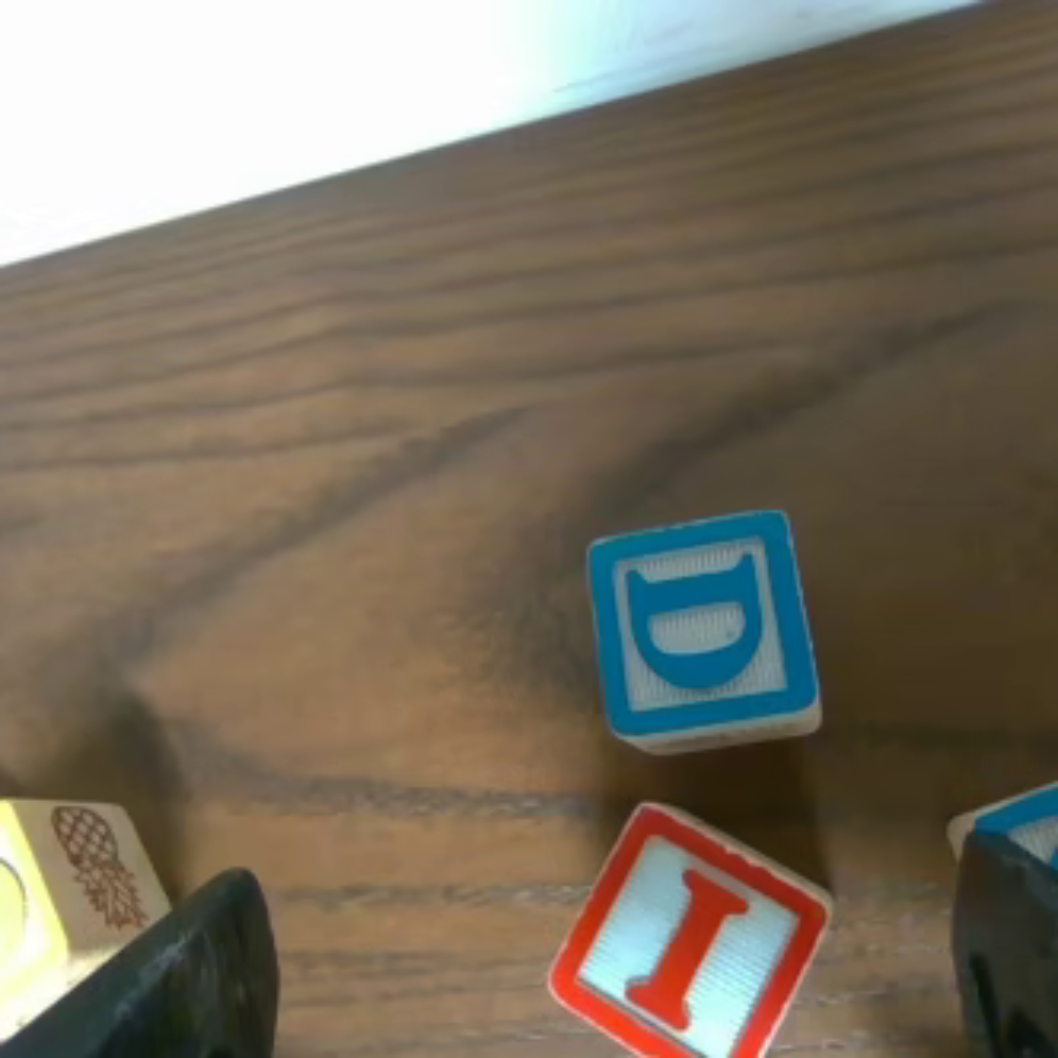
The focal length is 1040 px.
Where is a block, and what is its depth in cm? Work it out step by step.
Position in the image: (689, 951)
Endpoints: (636, 1052), (743, 849)
Size in the image = √((743 − 636)² + (1052 − 849)²) = 229 px
Real size ≈ 3.0 cm
Distance = focal length × real size ÷ size in the image = 1040 × 3.0 ÷ 229 = 13.6 cm
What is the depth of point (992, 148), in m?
0.19
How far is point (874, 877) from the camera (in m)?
0.16
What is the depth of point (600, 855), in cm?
17.4
